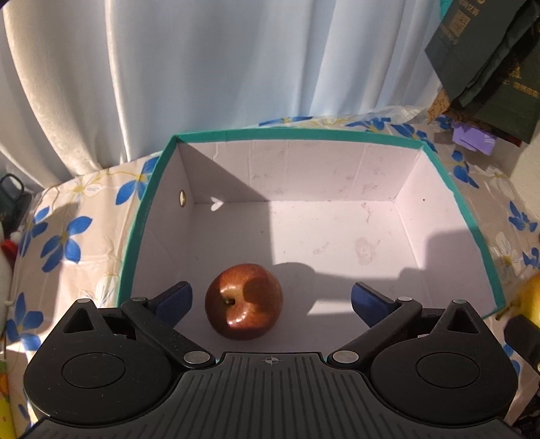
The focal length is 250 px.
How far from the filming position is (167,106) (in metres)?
0.334

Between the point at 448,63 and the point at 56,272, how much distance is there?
2.155 ft

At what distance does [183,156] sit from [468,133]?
0.462m

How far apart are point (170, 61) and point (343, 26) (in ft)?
0.921

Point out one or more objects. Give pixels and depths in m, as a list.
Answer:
- red apple (244,301): 0.189 m
- teal-rimmed cardboard box (296,134): 0.245 m

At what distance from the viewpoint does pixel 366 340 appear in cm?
6.8

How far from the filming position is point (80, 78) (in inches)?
9.03

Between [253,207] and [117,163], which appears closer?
[253,207]

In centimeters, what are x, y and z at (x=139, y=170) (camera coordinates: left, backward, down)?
(20.7, -35.8, -8.4)

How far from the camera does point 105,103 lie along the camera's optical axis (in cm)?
28.0

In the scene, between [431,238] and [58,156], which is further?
[58,156]

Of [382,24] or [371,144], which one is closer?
[371,144]

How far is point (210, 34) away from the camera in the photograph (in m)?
0.273

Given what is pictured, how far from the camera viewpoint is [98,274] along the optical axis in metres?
0.250

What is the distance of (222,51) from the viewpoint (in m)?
0.305

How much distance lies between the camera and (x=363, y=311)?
116 mm

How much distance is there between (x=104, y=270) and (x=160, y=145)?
0.749 ft

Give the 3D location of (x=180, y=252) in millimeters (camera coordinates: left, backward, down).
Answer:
(97, -262, 31)
